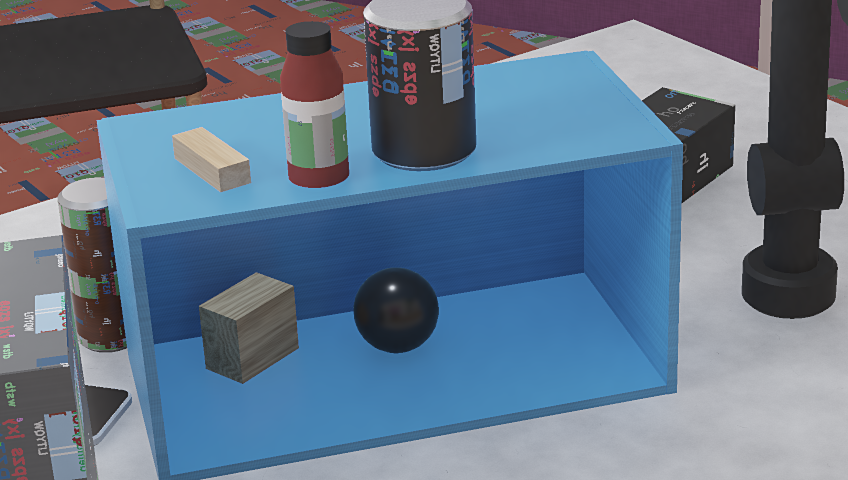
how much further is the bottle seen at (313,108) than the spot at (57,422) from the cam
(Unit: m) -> about 0.16m
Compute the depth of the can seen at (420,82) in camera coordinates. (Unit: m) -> about 1.25m
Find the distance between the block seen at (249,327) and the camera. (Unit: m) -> about 1.41m
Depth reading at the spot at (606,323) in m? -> about 1.48m
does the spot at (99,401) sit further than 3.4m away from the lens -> no
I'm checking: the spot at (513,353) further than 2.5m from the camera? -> no
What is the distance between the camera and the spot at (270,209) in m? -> about 1.25m
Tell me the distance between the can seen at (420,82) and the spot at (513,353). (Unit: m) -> about 0.29m
